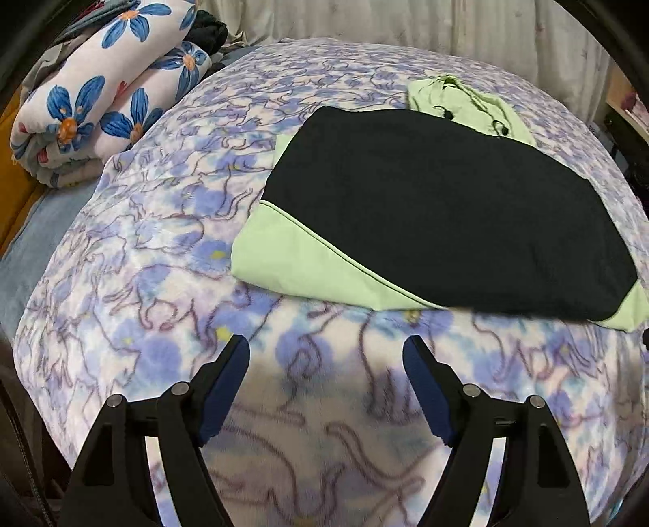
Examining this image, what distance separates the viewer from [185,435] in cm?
5.1

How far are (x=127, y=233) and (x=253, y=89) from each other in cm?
42.9

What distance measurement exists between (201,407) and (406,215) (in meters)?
0.203

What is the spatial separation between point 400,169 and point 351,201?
0.076 meters

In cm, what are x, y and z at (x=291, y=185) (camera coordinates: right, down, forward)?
(-3.0, -8.6, 22.6)

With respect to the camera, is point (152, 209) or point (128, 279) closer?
point (128, 279)

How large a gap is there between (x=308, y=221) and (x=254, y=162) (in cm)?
15.7

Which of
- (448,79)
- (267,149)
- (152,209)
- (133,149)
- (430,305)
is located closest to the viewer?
(430,305)

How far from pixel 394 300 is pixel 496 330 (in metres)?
0.094

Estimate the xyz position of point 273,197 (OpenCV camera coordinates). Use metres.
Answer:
(-0.044, -0.070, 0.214)

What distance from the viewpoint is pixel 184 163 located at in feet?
1.015

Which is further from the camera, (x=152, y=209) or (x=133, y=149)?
(x=133, y=149)

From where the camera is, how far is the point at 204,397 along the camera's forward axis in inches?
2.66

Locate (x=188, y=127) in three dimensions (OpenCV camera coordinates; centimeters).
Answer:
(-26.4, -28.8, 37.3)

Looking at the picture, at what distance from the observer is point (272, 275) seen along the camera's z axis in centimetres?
18.6

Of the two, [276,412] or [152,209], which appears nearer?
[276,412]

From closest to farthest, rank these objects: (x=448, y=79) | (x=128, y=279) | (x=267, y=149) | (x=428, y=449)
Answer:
(x=428, y=449), (x=128, y=279), (x=267, y=149), (x=448, y=79)

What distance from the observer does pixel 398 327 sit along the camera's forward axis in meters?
0.173

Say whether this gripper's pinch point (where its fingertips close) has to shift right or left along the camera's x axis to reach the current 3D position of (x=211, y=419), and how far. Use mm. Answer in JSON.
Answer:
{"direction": "left", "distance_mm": 36}

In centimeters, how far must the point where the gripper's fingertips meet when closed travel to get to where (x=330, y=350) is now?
4.2

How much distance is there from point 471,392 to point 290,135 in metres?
0.345

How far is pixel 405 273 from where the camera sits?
180 millimetres

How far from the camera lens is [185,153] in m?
0.322

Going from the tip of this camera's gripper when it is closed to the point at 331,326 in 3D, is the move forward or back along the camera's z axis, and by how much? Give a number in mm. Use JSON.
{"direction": "forward", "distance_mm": 47}

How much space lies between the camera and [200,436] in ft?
0.185

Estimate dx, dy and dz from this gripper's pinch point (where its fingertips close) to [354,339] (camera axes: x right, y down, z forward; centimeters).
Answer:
(2.2, 1.0, 4.1)

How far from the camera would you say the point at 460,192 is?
0.746 ft
